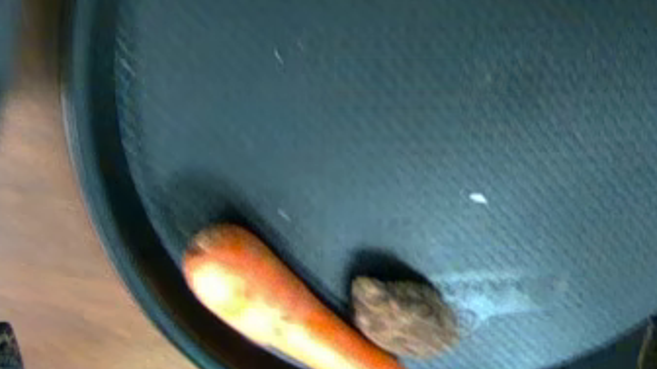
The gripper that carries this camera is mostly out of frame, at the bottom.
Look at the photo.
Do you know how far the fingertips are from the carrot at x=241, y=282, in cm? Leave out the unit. 15.2
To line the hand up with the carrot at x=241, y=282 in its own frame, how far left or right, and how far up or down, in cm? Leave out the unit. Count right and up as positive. -3.5, -8.6
